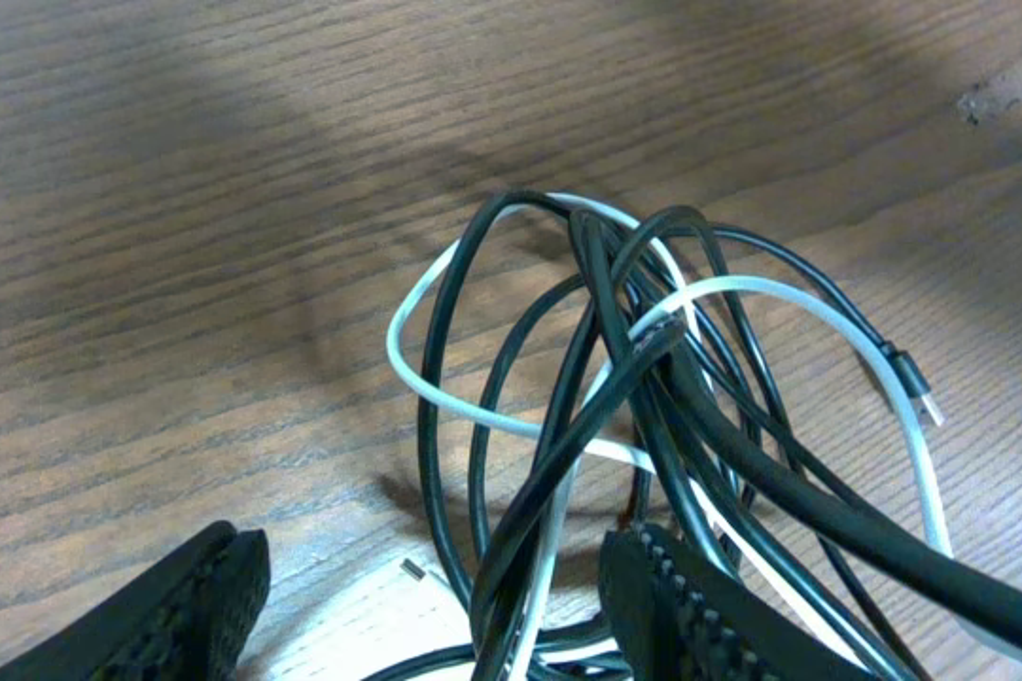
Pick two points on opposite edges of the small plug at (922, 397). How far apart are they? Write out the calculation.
True size ≈ 4.0 cm
Edge pixels: (891, 343), (940, 427)
Size in pixels = sqrt((940 - 891)^2 + (427 - 343)^2) = 97 px
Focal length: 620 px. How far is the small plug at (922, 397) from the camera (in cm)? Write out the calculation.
Distance from the camera = focal length * true size / size in pixels = 620 * 4.0 / 97 = 25.6 cm
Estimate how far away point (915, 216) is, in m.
0.261
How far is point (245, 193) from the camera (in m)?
0.196
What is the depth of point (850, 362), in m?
0.244
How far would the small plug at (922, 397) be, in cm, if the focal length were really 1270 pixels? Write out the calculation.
Distance from the camera = focal length * true size / size in pixels = 1270 * 4.0 / 97 = 52.4 cm
